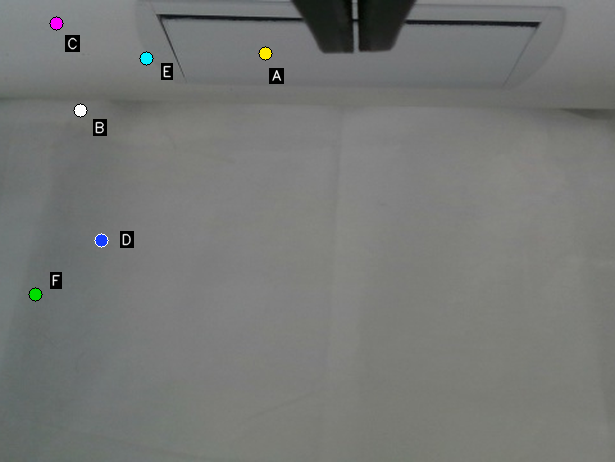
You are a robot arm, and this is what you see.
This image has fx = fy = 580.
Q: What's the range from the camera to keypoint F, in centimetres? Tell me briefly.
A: From the lens, keypoint F is about 53.0 cm away.
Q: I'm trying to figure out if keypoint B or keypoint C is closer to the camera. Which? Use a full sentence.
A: Between keypoint B and keypoint C, the one more in the foreground is keypoint C.
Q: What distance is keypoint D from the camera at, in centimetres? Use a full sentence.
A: The camera sees keypoint D at a depth of 54.6 cm.
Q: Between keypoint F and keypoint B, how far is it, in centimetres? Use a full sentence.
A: Measured in 3D, the distance from keypoint B to keypoint F is 18.6 cm.
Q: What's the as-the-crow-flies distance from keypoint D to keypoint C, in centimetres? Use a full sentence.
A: The real-world distance between keypoint D and keypoint C is approximately 18.8 cm.
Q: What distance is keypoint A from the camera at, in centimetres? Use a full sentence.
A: The distance between the lens and keypoint A is 49.8 cm.
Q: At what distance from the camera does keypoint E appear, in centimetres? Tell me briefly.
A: Keypoint E is at a depth of 51.6 cm.
